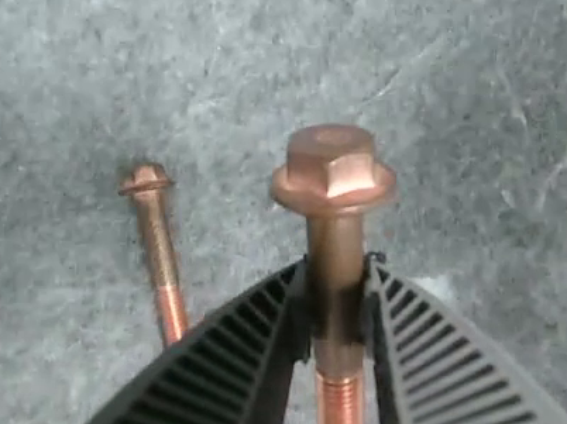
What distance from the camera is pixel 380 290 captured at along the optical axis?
0.388 ft

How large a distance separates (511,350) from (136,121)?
166mm

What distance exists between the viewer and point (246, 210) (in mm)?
245

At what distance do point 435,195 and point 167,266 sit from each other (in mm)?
103

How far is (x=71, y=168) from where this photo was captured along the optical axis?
0.850 feet

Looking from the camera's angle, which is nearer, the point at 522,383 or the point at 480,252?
the point at 522,383

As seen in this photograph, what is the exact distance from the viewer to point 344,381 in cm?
13.3

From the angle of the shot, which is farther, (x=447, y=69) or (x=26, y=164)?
(x=26, y=164)

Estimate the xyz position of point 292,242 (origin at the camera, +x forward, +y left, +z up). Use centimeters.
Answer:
(24.1, -0.4, -1.2)

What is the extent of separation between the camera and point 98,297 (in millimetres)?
255

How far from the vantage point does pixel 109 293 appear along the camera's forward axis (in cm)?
25.4

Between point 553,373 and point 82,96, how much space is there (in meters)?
0.207

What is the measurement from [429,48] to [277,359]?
0.159m

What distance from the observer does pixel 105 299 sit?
0.254 metres

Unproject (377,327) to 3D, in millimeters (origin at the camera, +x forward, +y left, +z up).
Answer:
(115, -17, -21)

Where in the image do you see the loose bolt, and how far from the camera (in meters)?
[155,255], 0.242 meters

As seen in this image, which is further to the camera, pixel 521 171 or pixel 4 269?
pixel 4 269

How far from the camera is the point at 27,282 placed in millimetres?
260

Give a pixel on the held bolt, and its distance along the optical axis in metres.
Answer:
(333, 197), 0.112 metres
